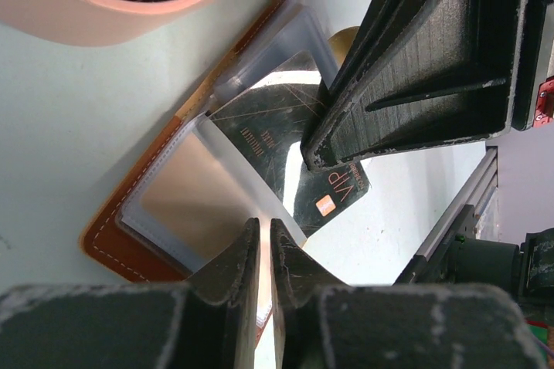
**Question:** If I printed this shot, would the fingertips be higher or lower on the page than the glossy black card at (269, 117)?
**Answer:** lower

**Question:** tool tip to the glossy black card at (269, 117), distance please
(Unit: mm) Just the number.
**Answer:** 48

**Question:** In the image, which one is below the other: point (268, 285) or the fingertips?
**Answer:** point (268, 285)

